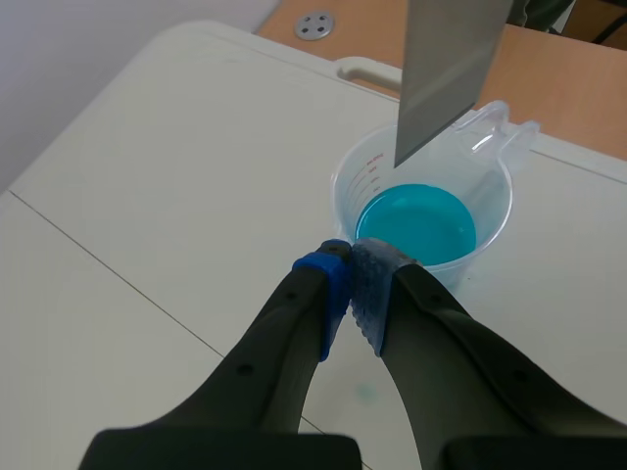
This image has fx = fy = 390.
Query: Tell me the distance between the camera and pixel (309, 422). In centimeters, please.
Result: 24.8 centimeters.
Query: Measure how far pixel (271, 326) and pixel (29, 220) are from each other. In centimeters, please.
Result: 39.8 centimeters.
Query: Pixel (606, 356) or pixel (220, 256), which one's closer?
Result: Pixel (606, 356).
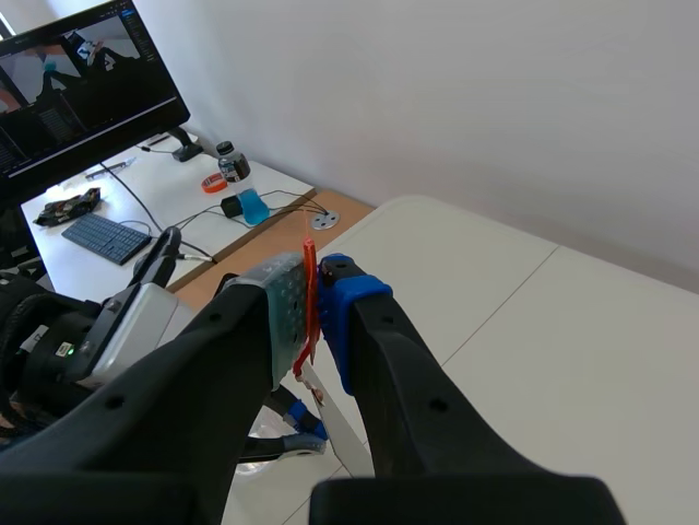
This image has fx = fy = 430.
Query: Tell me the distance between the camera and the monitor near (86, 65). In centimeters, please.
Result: 120.4 centimeters.
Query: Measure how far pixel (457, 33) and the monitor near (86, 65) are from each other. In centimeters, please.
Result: 110.8 centimeters.
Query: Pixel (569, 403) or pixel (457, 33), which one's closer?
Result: Pixel (569, 403).
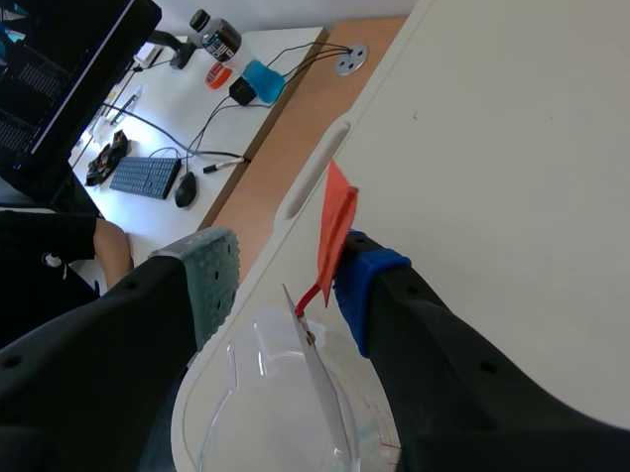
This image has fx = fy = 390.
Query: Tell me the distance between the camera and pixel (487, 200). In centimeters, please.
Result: 24.3 centimeters.
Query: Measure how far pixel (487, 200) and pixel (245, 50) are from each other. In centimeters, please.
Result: 71.1 centimeters.
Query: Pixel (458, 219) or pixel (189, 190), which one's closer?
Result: Pixel (458, 219).
